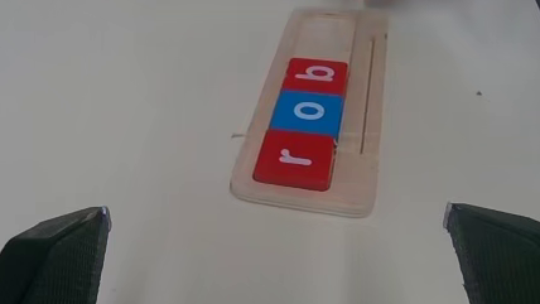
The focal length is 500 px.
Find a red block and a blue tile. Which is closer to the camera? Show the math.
Red block: at (294, 158), depth ~ 20.5 cm
Blue tile: at (300, 111), depth ~ 22.8 cm
Comparison: 20.5 < 22.8
Closer: red block
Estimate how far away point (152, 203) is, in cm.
20.1
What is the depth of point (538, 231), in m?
0.08
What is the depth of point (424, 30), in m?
0.28
